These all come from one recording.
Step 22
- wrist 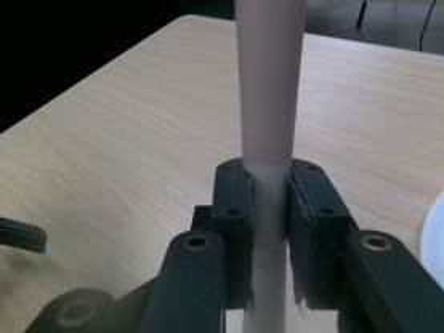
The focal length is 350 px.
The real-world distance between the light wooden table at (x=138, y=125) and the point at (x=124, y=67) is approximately sixteen centimetres.
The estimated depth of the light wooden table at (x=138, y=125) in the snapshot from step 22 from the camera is forty-three centimetres.
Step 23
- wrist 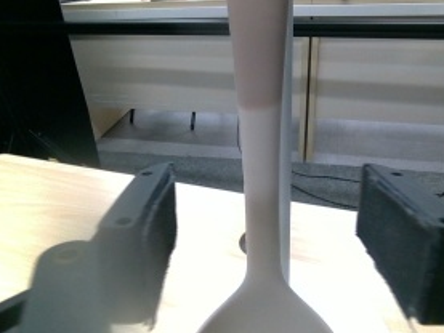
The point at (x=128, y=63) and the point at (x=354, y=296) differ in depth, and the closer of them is the point at (x=354, y=296).
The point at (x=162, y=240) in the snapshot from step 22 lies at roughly thirty centimetres from the camera.
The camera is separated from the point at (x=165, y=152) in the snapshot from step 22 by thirty-eight centimetres.
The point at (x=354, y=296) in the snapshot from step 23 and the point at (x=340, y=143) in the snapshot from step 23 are one hundred fifty-three centimetres apart.
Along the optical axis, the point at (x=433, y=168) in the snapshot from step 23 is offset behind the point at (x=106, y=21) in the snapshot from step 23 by thirty-five centimetres.
